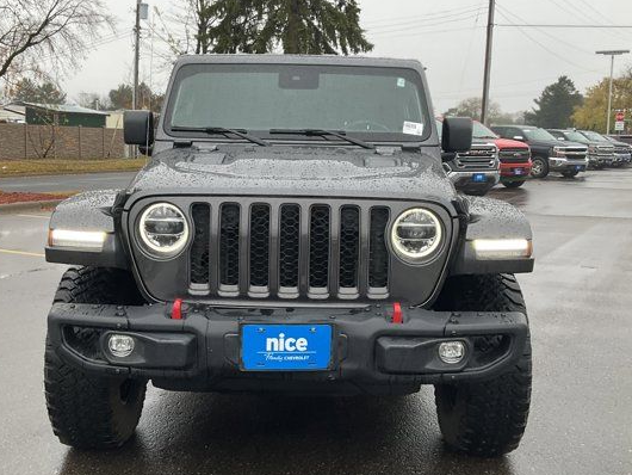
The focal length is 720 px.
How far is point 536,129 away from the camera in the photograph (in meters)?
26.5

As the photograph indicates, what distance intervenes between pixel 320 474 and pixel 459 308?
0.96m

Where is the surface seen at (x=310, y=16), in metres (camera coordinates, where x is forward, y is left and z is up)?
(27.40, 0.21, 8.43)

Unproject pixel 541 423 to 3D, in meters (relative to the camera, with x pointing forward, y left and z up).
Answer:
(3.82, -1.20, -0.99)

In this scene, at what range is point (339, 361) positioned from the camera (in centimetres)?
271

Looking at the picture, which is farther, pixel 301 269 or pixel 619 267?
pixel 619 267

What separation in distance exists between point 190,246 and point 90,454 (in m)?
1.21

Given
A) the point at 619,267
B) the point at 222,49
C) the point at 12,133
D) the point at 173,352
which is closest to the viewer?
the point at 173,352

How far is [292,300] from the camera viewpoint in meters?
2.89

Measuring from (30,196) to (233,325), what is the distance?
1366 cm

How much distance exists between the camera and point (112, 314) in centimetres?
275

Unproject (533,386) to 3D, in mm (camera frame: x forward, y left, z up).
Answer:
(4397, -1330, -908)

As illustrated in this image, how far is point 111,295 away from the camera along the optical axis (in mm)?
3181

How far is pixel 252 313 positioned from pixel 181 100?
1920 millimetres

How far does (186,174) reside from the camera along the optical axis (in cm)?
312

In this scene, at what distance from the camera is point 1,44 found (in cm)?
2986

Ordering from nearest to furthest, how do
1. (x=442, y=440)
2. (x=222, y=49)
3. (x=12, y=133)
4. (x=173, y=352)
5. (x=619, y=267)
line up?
(x=173, y=352) < (x=442, y=440) < (x=619, y=267) < (x=222, y=49) < (x=12, y=133)

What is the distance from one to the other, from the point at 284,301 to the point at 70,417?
111 cm

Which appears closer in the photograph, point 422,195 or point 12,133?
point 422,195

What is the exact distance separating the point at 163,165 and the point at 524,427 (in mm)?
2047

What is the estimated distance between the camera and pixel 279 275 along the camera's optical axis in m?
2.90

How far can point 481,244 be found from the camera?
9.77 ft
